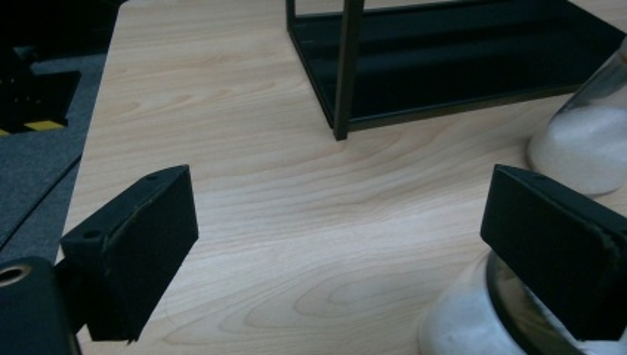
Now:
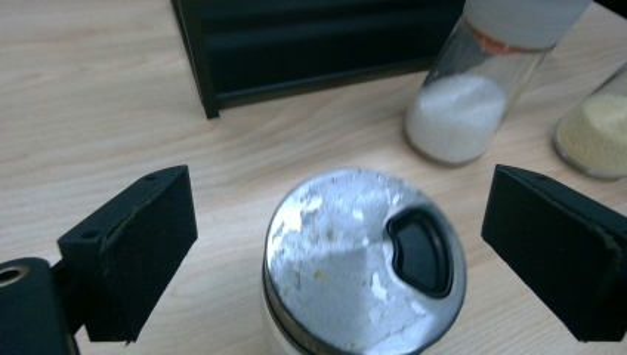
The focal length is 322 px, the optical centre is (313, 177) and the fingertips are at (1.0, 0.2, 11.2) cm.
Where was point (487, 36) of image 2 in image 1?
out of view
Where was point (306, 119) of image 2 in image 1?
[427, 143]
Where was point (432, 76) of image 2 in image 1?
[566, 107]
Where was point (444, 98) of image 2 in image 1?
[580, 130]
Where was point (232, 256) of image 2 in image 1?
[377, 270]
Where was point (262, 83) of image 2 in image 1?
[387, 109]
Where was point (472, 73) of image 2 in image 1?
[609, 105]
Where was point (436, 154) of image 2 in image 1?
[569, 185]
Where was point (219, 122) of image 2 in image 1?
[347, 143]
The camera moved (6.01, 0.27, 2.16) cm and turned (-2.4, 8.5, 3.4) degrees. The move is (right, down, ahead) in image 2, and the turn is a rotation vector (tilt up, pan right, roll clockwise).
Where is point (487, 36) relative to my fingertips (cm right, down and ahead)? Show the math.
Match in image 1: out of view, so can't triangulate
Depth by eye ≈ 18.5 cm
Right of the camera = (x - centre x) × depth / focal length = (487 - 313) × 18.5 / 322 = 10.0 cm
Down from the camera = (y - centre y) × depth / focal length = (36 - 177) × 18.5 / 322 = -8.1 cm
Offset = (right, down, depth) - fingertips = (10.0, -8.1, 18.5) - (1.0, 0.2, 11.2) = (9.0, -8.3, 7.3) cm
Is that point where the fingertips would close? no
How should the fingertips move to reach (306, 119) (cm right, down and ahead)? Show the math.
Match in image 1: (427, 143)
Lens distortion: small
Corrected for the turn = (427, 143) rotated by (2.4, -8.5, -3.4) degrees = (374, 126)
Parallax in x = 374 - 306 = 68 px
Pixels from centre = 374 - 313 = 61 px
Depth = (focal length × move right - pixels from centre × move ahead) / parallax = (322 × 6.01 - 61 × 2.16) / 68 = (1935.22 - 131.76) / 68 = 1803.46 / 68 = 26.5 cm
Right of the camera = (x - centre x) × depth / focal length = (306 - 313) × 26.5 / 322 = -0.6 cm
Down from the camera = (y - centre y) × depth / focal length = (119 - 177) × 26.5 / 322 = -4.8 cm
Offset = (right, down, depth) - fingertips = (-0.6, -4.8, 26.5) - (1.0, 0.2, 11.2) = (-1.6, -5.0, 15.3) cm
Is that point where the fingertips would close? no
